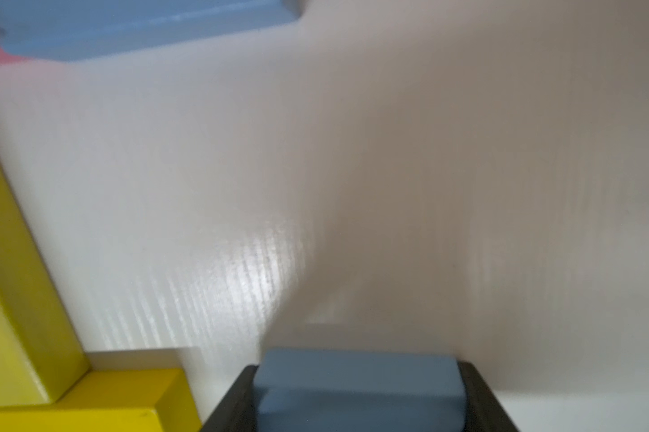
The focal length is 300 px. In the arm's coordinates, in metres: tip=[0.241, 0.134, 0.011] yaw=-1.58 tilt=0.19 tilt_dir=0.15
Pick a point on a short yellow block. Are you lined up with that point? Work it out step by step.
Short yellow block: pixel (89, 421)
Going straight down, the gripper lands at: (350, 390)
Error right in the image: about -0.081 m
Error up in the image: about -0.009 m
Image right, in the arm's axes = (cos(yaw), sin(yaw)) = (cos(-1.58), sin(-1.58)) = (-0.009, -1.000)
Image up, in the arm's axes = (-sin(yaw), cos(yaw)) = (1.000, -0.009)
Move = error right * image right + error up * image up = -0.081 * (-0.009, -1.000) + (-0.009) * (1.000, -0.009) = (-0.008, 0.081) m
New position = tip + move = (0.241, 0.134) + (-0.008, 0.081) = (0.233, 0.215) m
Length of the move = sqrt((-0.008)^2 + 0.081^2) = 0.081 m
Lined up (within 0.02 m)? 0.081 >= 0.02, so no
